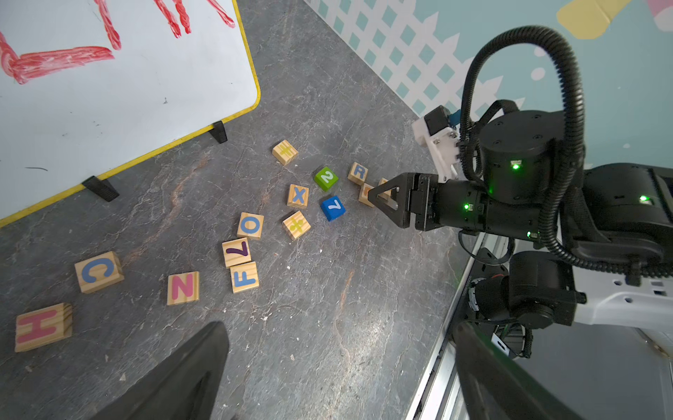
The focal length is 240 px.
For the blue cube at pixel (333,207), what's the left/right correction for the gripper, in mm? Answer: left: 9mm
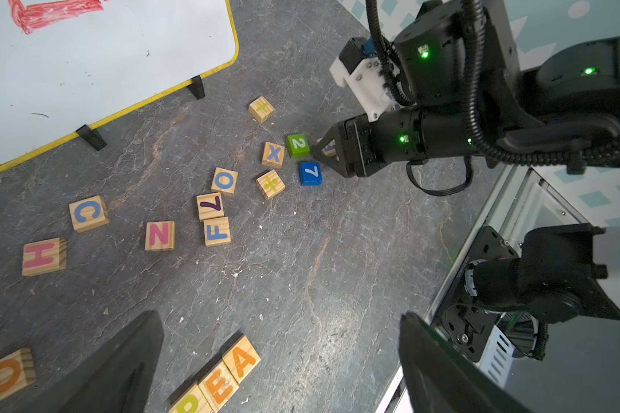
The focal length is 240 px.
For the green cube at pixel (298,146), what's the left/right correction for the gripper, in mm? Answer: right: 31mm
